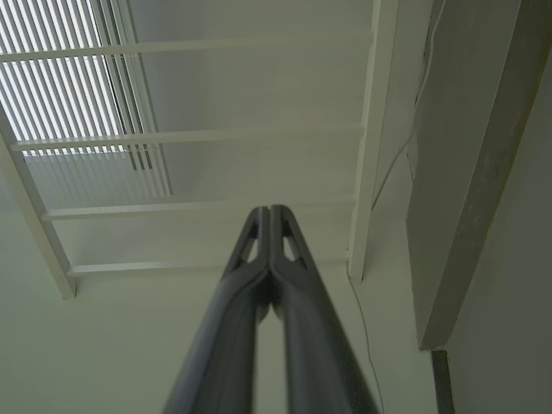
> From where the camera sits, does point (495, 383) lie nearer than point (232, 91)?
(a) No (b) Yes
b
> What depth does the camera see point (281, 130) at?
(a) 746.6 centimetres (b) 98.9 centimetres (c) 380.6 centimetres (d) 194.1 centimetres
b
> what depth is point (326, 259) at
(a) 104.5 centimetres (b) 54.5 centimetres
a
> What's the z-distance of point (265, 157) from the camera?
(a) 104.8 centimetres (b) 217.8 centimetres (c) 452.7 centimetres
a
